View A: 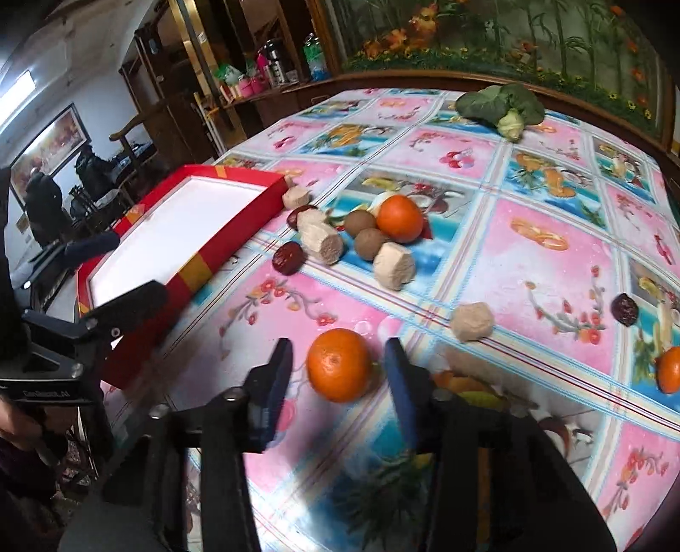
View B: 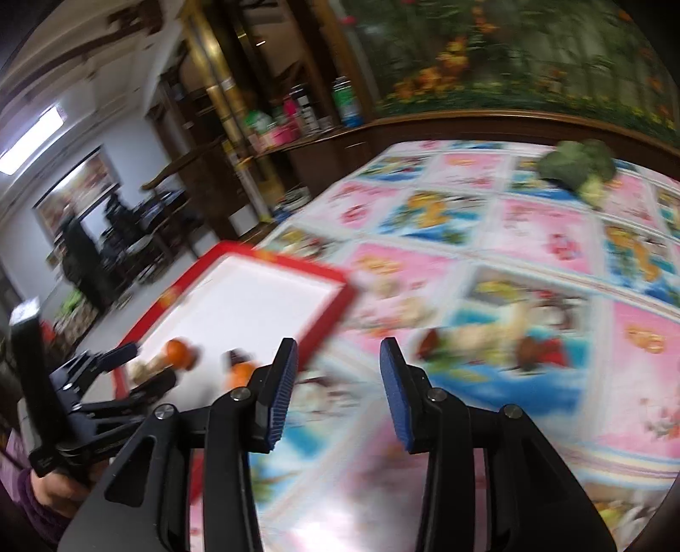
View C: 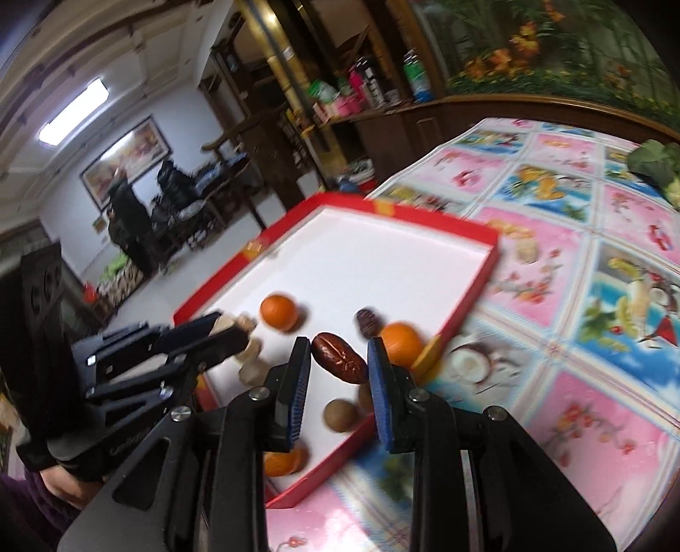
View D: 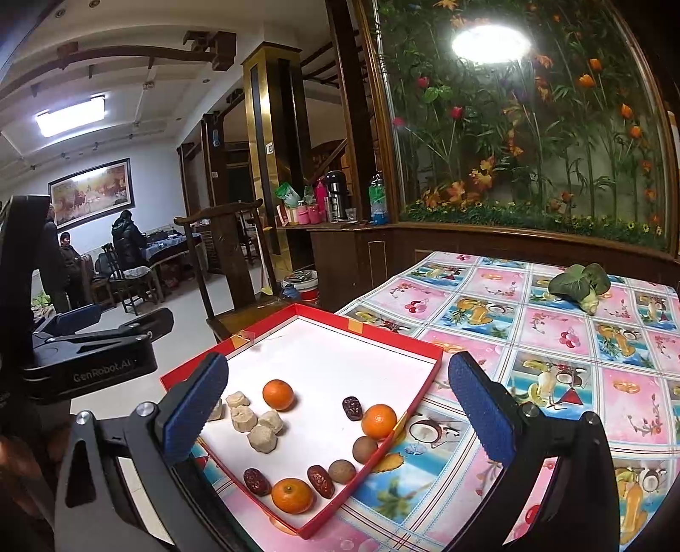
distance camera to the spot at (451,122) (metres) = 1.140
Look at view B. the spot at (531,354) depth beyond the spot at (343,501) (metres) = 0.025
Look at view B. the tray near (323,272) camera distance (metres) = 0.259
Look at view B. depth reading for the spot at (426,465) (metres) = 0.120
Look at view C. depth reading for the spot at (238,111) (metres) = 3.500
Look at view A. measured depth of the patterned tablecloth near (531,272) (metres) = 0.142
